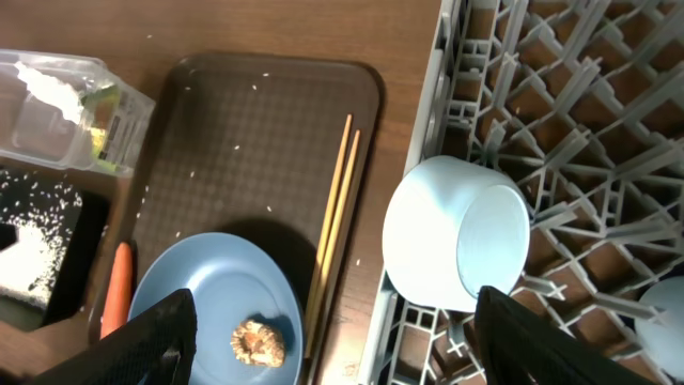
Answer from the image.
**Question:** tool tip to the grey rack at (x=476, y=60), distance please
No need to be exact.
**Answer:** ~13 in

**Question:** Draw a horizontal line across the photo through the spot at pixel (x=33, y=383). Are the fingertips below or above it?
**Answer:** above

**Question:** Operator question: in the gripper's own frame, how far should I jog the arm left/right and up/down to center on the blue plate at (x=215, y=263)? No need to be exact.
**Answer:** 5 in left, 6 in down

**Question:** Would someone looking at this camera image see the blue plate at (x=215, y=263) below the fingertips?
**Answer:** no

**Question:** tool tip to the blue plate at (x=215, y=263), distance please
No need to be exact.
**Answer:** ~13 in

